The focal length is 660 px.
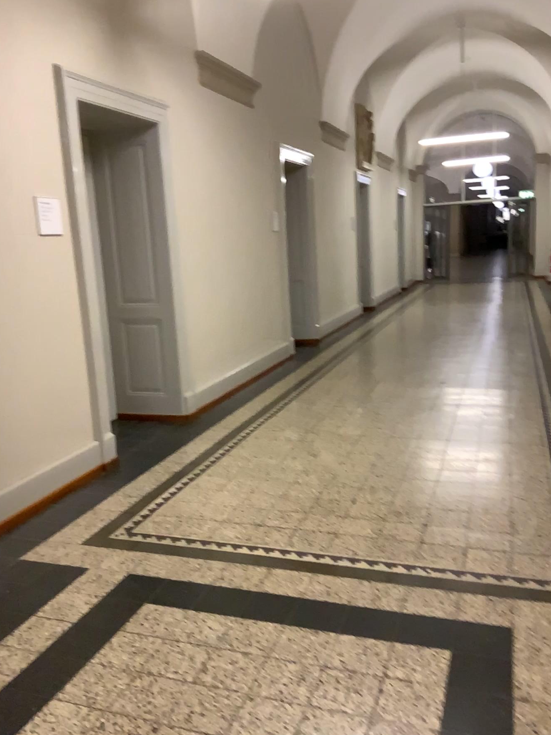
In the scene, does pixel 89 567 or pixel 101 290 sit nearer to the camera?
pixel 89 567

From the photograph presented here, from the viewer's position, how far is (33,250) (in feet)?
11.9

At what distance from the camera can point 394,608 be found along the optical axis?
260 centimetres

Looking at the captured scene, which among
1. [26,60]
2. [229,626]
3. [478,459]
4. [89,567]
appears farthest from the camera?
[478,459]

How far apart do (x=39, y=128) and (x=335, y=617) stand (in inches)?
117

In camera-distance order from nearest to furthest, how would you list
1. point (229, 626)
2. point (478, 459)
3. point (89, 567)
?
point (229, 626) → point (89, 567) → point (478, 459)

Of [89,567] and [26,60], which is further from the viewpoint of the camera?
[26,60]

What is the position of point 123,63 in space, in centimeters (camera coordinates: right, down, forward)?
(-105, -210, 454)

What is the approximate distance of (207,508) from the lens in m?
3.66

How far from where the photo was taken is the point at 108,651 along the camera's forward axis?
2.38 meters

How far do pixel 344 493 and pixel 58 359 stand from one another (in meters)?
1.84

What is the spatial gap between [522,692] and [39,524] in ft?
8.03

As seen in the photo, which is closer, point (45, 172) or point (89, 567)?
point (89, 567)

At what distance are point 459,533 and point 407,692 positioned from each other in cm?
122

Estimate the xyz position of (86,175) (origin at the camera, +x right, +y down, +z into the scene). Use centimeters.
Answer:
(-116, -118, 404)

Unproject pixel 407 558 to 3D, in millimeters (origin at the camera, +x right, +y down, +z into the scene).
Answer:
(590, 858, 2999)

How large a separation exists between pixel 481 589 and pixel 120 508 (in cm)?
195

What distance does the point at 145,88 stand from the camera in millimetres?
4791

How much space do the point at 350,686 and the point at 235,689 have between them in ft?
1.23

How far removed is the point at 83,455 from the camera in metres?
4.10

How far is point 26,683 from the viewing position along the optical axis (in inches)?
87.7

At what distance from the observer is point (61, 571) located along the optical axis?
9.82 feet

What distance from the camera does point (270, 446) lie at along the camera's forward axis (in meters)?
4.69
